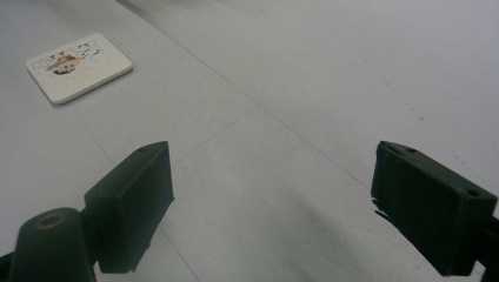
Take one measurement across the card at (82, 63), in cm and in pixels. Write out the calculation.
Actual span ≈ 5.8 cm
Endpoints: (39, 85), (116, 47)
Span in the image = √((116 − 39)² + (85 − 47)²) = 86 px
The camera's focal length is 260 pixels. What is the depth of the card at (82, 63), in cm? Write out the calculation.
Depth = focal length × actual span / span in the image = 260 × 5.8 / 86 = 17.5 cm
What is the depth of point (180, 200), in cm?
13.2
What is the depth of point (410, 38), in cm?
22.1
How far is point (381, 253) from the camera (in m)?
0.12
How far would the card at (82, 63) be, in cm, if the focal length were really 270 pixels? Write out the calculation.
Depth = focal length × actual span / span in the image = 270 × 5.8 / 86 = 18.2 cm
